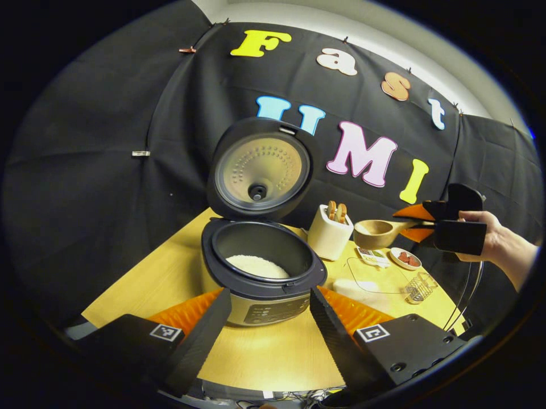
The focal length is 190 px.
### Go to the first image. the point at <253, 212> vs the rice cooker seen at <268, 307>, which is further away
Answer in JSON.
{"value": "point at <253, 212>"}

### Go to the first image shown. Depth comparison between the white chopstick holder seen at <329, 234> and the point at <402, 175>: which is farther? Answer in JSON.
{"value": "point at <402, 175>"}

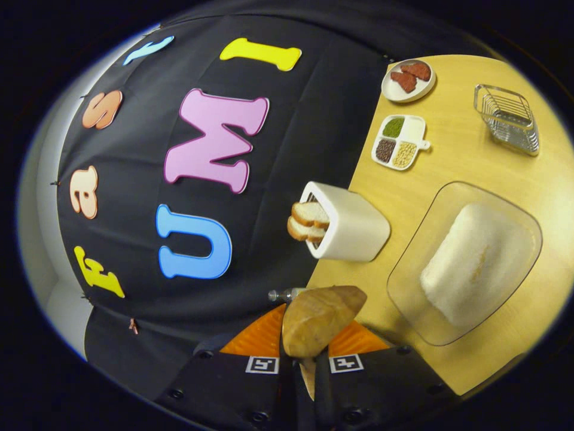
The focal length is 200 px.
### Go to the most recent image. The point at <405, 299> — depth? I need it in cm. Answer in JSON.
{"value_cm": 30.4}

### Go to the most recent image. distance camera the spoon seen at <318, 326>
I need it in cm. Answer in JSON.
{"value_cm": 7.5}

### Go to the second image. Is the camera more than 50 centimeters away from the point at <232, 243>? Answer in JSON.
{"value": true}

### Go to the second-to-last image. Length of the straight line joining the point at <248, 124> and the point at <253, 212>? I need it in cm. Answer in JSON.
{"value_cm": 22.2}

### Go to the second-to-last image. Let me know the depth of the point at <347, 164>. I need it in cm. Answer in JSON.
{"value_cm": 79.8}

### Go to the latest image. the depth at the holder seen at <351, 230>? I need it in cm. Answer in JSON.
{"value_cm": 35.6}

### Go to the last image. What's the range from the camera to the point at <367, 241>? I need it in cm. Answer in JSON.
{"value_cm": 38.3}

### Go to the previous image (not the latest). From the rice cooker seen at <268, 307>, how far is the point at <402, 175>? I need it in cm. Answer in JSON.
{"value_cm": 98.3}

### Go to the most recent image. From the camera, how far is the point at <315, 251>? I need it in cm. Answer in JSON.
{"value_cm": 40.4}

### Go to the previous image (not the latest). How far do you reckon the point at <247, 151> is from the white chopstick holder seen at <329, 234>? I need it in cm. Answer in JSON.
{"value_cm": 41.7}

